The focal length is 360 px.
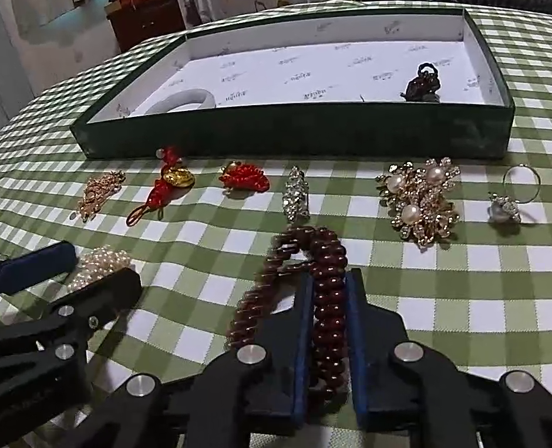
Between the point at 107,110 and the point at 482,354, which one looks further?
the point at 107,110

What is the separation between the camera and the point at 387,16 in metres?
0.305

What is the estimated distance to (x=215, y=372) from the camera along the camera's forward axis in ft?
0.236

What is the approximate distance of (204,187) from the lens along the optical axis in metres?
0.214

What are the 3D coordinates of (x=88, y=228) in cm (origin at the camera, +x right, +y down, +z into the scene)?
(-12.6, 0.5, 21.8)

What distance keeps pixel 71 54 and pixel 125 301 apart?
2682 millimetres

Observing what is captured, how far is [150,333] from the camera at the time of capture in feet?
0.487

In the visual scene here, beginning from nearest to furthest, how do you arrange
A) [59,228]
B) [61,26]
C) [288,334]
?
[288,334]
[59,228]
[61,26]

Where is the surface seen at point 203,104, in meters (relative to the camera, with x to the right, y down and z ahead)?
(-0.062, -0.096, 0.281)

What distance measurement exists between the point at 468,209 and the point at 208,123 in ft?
0.516

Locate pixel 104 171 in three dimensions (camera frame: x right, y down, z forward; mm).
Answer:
(-139, -39, 265)

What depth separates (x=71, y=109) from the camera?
0.421 metres

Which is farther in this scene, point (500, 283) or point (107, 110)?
point (107, 110)

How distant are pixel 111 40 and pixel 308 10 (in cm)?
225.1

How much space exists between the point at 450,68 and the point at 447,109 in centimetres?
13.2

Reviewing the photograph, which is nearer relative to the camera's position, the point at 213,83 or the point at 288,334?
the point at 288,334

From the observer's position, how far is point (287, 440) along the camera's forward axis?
10.4 centimetres

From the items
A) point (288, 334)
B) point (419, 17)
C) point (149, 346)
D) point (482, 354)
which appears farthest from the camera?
point (419, 17)

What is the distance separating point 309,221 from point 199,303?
0.066 metres

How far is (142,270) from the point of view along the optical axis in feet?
0.584

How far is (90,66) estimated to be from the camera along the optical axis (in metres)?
2.189

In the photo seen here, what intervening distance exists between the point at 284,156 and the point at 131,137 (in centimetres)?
12.0

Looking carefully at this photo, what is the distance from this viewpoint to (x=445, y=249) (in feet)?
0.470
